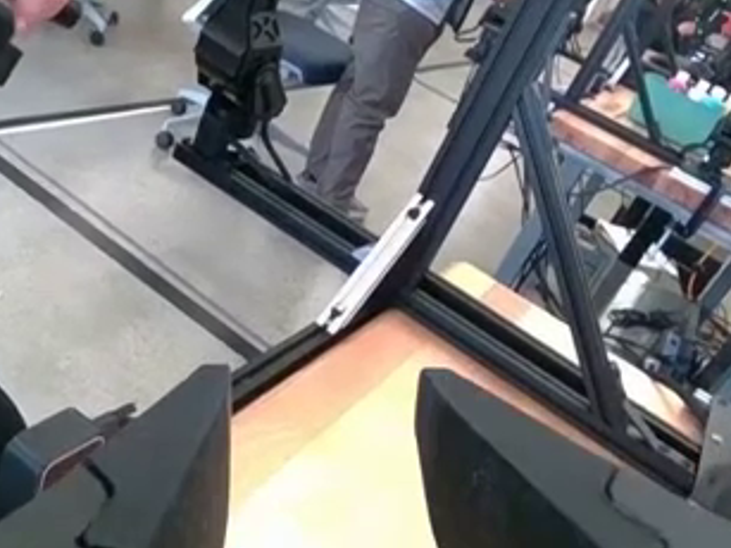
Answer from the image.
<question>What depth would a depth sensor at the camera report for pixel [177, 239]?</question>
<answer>Estimated at 7.7 feet.</answer>
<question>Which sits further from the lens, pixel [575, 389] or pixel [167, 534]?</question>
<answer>Pixel [575, 389] sits farther back.</answer>
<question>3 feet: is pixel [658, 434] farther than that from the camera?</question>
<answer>no</answer>
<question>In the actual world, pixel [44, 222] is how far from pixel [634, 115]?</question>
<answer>Close to 5.3 feet.</answer>
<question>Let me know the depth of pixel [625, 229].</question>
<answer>11.5 feet from the camera.</answer>
